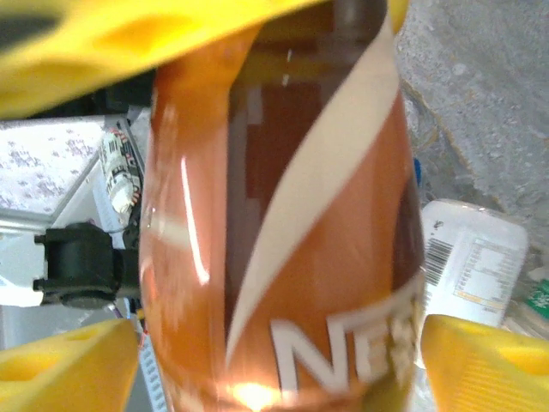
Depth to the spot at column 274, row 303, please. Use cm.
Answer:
~6.3 cm
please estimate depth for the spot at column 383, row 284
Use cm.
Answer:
~6.7 cm
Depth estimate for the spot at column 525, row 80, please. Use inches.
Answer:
~10.0 in
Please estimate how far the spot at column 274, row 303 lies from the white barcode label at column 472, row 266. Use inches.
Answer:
~6.9 in
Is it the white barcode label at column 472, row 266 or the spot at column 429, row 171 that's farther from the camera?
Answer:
the spot at column 429, row 171
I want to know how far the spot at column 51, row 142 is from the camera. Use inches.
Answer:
~22.7 in
